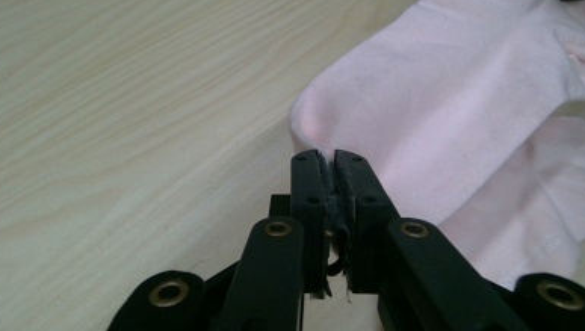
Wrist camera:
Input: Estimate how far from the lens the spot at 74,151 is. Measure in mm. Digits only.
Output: 188
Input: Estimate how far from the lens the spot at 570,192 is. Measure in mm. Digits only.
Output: 185
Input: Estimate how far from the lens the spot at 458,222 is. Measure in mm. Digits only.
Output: 177
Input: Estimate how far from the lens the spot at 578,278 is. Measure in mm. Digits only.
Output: 173
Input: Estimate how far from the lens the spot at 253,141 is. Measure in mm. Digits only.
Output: 198
